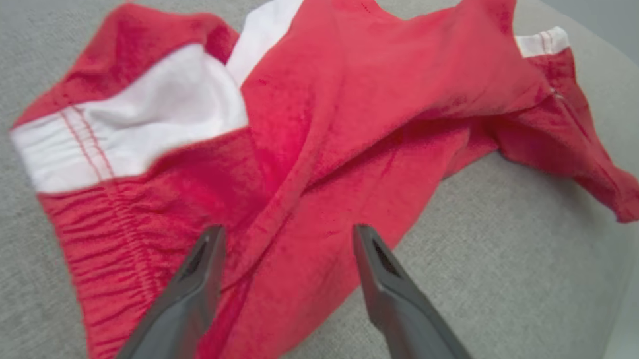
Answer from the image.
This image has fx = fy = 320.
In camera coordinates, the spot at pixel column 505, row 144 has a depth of 19.9 centimetres.
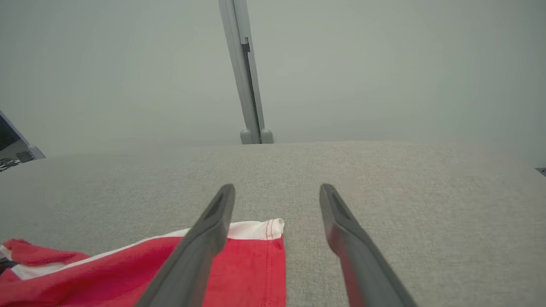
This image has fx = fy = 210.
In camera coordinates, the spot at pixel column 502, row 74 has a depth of 50.8 centimetres.
